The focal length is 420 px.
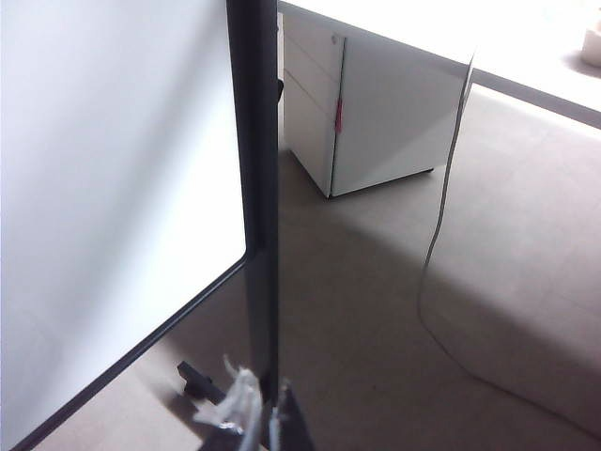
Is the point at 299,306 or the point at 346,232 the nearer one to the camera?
the point at 299,306

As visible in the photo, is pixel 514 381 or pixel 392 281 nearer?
pixel 514 381

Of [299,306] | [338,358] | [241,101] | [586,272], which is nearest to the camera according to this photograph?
[241,101]

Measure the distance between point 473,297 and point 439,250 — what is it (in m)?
0.198

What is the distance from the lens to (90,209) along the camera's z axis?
27.8cm

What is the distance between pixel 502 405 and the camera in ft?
3.403

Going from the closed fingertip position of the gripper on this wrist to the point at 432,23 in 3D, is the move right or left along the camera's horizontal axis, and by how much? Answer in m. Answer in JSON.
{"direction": "right", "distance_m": 0.240}

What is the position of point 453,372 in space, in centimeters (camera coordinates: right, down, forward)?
(37.0, 37.4, 109.7)

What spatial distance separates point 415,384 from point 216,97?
957 mm

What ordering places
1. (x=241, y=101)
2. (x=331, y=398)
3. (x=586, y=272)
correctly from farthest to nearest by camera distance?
(x=586, y=272), (x=331, y=398), (x=241, y=101)

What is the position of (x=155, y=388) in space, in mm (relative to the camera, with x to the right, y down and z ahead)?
(-388, 410, 1085)

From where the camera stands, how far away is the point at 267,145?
38.6cm

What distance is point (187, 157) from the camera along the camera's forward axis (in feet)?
1.080

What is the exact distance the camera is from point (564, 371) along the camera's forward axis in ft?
3.624

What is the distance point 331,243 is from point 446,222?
1.384 ft

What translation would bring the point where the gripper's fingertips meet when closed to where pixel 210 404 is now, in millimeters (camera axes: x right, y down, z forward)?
(-231, 400, 959)

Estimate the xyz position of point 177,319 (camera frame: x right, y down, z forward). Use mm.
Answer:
(-127, 90, 414)

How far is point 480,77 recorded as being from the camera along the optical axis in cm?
66.9

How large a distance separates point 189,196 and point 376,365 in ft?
2.929

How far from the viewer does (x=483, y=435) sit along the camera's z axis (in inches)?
38.85

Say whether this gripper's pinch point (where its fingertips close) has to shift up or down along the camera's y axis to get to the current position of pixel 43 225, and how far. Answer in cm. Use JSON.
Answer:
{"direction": "up", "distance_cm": 3.9}

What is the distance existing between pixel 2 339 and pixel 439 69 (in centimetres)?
68.4

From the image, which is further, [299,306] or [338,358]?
[299,306]

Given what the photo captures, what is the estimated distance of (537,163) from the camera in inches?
69.73

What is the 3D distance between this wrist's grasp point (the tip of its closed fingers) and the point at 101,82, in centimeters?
22.3

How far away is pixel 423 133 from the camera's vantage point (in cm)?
150.4

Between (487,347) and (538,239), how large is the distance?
50.7cm
